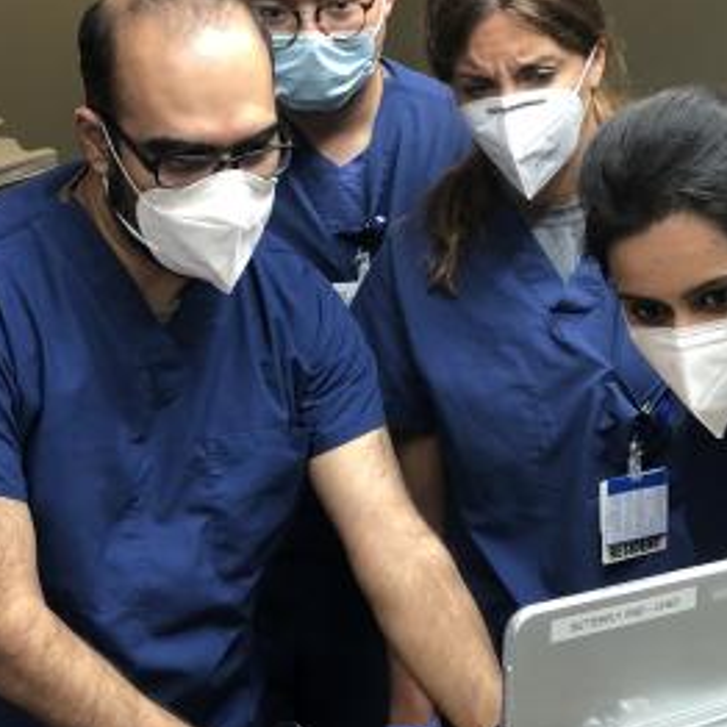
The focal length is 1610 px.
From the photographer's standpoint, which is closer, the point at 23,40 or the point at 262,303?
the point at 262,303

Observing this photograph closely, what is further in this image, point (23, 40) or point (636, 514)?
point (23, 40)

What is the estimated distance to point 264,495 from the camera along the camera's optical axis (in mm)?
1481

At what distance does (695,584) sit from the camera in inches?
28.1

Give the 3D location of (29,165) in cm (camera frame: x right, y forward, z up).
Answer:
(-68, 332, 41)

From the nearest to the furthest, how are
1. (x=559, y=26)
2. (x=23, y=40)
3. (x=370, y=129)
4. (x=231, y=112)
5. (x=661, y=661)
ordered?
(x=661, y=661), (x=231, y=112), (x=559, y=26), (x=370, y=129), (x=23, y=40)

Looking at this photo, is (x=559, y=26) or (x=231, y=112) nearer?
(x=231, y=112)

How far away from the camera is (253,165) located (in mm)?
1401

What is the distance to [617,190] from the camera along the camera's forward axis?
1.17 metres

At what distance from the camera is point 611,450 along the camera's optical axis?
5.29 ft

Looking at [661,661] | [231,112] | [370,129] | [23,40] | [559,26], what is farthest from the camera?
[23,40]

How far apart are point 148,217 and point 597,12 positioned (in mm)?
570

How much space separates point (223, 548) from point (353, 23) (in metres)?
0.68

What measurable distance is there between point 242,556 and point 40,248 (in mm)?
331

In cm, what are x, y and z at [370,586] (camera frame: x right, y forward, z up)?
(1, 147, -20)

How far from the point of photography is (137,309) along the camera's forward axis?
4.71 ft

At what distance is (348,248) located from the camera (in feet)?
6.24

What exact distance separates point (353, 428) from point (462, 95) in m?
0.39

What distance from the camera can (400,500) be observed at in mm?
1505

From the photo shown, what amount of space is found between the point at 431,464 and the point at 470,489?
0.25 ft

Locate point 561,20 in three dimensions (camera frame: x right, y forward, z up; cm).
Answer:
(20, 162, 35)

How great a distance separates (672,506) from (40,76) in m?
3.07

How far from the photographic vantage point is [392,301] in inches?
66.1
